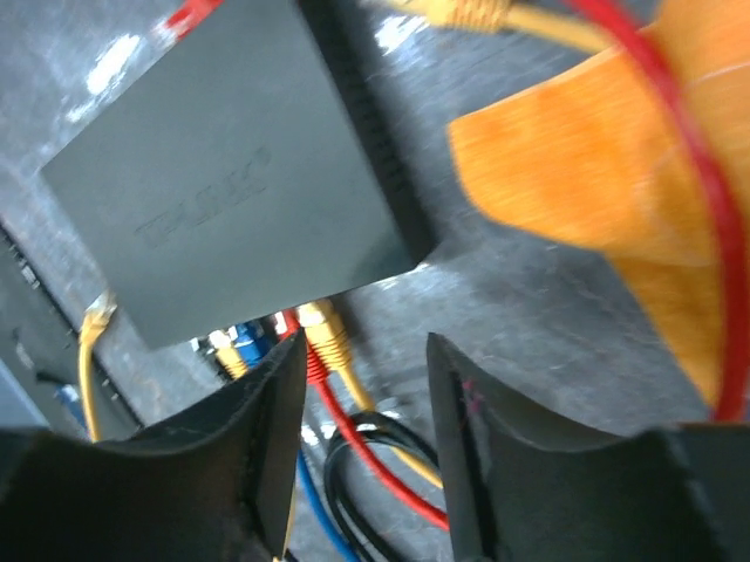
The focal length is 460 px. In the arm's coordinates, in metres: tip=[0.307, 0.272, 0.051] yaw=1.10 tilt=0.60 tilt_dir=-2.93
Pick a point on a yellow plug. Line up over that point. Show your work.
Yellow plug: at (322, 334)
Where the gripper would land: (407, 296)
Offset right in the image ≈ -0.029 m
Offset up in the image ≈ -0.015 m
Image right, in the arm's axes = (cos(yaw), sin(yaw)) = (cos(1.10), sin(1.10)) = (0.454, 0.891)
Image up, in the arm's axes = (-sin(yaw), cos(yaw)) = (-0.891, 0.454)
Move = offset right × image right + offset up × image up = -0.029 × (0.454, 0.891) + (-0.015) × (-0.891, 0.454) = (0.000, -0.033) m
Target = tip + move = (0.307, 0.272) + (0.000, -0.033) = (0.307, 0.239) m
Length of the move = √(0.000² + (-0.033)²) = 0.033 m
Already lined up (within 0.02 m)? 0.033 ≥ 0.02, so no
